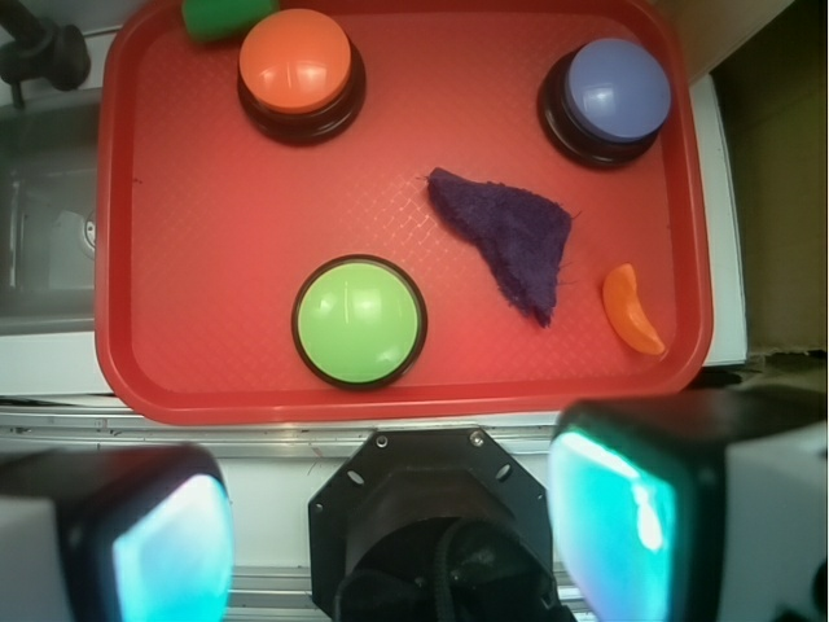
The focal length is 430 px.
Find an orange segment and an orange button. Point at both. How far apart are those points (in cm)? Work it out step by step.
Orange segment: pixel (634, 311), depth: about 27.5 cm
Orange button: pixel (294, 61), depth: about 25.5 cm
Offset across the image: about 26.7 cm
Depth offset = 27.5 - 25.5 = 2.0 cm
Distance = sqrt(offset across the image^2 + depth offset^2) = sqrt(26.7^2 + 2.0^2) = 26.8 cm
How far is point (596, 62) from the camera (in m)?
0.259
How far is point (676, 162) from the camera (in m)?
0.289
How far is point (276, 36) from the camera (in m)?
0.256
